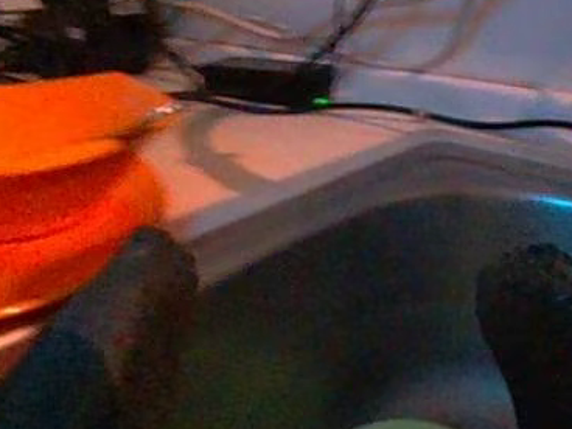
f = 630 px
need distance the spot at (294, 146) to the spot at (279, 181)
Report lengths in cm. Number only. 7.1
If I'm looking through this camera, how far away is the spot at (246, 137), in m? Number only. 0.527
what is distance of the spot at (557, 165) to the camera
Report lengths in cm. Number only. 43.3
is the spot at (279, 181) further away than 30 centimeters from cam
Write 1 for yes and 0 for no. 1
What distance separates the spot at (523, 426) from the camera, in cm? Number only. 8.7
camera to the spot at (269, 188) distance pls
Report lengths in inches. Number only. 16.7
